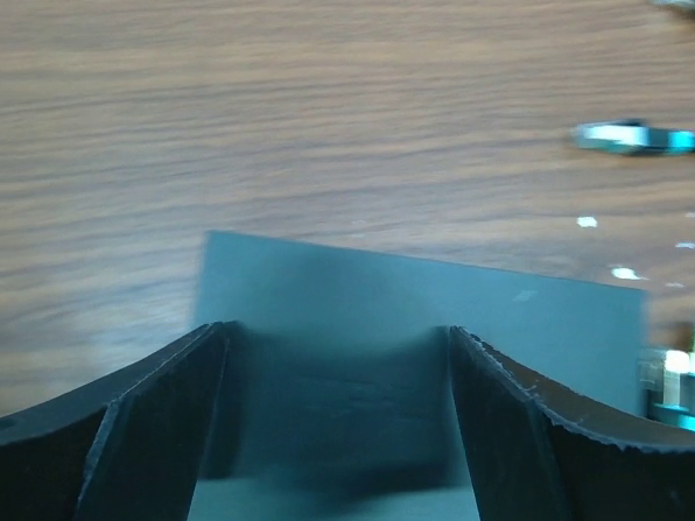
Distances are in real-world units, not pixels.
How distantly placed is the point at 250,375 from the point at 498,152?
135 mm

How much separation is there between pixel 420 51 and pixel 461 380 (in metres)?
0.143

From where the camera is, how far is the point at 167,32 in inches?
7.73

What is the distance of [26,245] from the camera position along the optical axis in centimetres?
18.2

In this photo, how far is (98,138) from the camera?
0.189 metres

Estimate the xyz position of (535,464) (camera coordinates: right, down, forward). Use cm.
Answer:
(3.3, 3.6, 7.8)

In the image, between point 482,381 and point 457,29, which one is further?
point 457,29

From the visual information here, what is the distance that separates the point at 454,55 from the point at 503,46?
0.90 inches

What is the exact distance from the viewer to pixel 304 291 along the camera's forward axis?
156 mm

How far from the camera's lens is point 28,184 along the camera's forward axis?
0.186 metres

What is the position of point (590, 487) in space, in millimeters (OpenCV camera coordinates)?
(33, 31, 60)

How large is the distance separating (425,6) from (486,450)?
0.184 metres

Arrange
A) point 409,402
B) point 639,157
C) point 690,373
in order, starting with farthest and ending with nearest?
point 639,157
point 690,373
point 409,402

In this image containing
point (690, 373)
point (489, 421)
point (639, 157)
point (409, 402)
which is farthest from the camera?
point (639, 157)

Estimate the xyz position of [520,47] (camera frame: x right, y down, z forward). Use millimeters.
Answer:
(77, -95, 199)

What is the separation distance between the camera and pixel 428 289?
15.7cm

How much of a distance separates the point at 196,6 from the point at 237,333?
145 millimetres

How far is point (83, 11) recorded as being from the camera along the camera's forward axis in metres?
0.197

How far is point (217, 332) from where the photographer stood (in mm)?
143

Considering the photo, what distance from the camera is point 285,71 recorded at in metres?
0.195

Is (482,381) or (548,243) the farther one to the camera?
(548,243)

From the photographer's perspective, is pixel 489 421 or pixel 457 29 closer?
pixel 489 421

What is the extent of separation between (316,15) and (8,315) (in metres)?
0.176
